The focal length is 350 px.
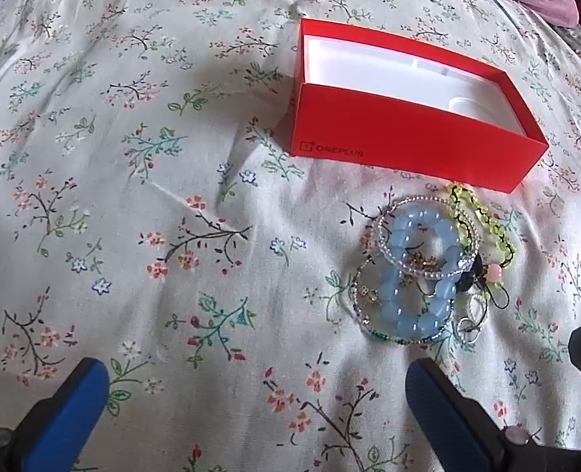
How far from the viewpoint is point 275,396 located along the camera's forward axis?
0.146 metres

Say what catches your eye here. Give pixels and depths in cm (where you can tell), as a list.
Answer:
- open red box [407,128]: 20.0 cm
- yellow-green beaded bracelet [482,217]

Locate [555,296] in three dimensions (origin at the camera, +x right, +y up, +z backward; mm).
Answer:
(186, -37, -192)

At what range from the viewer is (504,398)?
160mm

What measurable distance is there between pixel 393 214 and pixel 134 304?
0.157 metres

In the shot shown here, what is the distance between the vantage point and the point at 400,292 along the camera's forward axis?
0.616 feet

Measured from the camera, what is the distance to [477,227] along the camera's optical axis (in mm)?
215

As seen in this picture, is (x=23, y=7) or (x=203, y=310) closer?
(x=203, y=310)

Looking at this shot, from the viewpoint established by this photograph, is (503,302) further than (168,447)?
Yes

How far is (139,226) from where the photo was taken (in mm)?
184

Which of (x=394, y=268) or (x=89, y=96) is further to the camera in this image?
(x=89, y=96)

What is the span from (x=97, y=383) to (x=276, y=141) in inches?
7.12

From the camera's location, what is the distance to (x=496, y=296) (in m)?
0.193

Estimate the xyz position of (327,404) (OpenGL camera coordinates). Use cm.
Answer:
(1.8, -7.7, -15.0)

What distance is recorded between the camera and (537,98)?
314 millimetres

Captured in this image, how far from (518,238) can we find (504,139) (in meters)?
0.070

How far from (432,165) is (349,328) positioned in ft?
0.421

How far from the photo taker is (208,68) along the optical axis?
264mm
